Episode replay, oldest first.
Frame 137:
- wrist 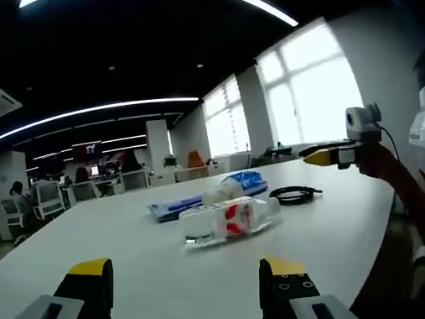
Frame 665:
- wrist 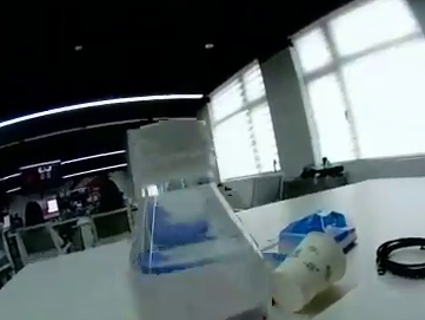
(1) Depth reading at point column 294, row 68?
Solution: 2.99 meters
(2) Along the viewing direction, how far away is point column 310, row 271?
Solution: 0.23 meters
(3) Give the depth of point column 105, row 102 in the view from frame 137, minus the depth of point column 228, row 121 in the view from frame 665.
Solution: -0.98 meters
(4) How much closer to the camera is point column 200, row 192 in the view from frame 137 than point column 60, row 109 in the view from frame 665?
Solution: 2.80 meters
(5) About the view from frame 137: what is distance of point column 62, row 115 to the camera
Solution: 2.92 meters
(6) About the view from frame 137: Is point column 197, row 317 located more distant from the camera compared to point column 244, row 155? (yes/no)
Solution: No
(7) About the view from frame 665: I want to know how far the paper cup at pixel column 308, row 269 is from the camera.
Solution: 0.23 meters
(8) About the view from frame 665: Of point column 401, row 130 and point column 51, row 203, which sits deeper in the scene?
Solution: Point column 51, row 203
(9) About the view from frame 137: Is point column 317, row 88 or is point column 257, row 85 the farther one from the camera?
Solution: Point column 257, row 85
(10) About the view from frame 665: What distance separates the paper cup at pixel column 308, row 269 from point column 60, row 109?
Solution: 4.29 meters
